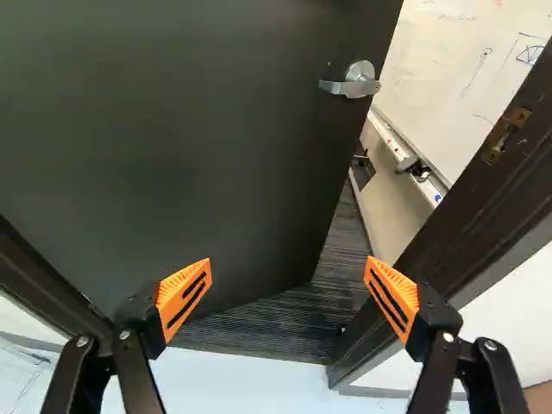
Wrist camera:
### The whiteboard near (466, 78) or the gap appear dark flooring near (285, 332), farther from camera?
the gap appear dark flooring

### Estimate how far the gap appear dark flooring near (285, 332) lies from the whiteboard near (466, 78) in the physical scene.
1254 mm

### Along the viewing direction, how far away is the spot at pixel (428, 403)?
76 mm

### Checking: how far is the spot at pixel (411, 85) from my camera right now?
1059 mm

### What depth would a depth sensor at the camera report for the spot at pixel (450, 205)?
324 mm

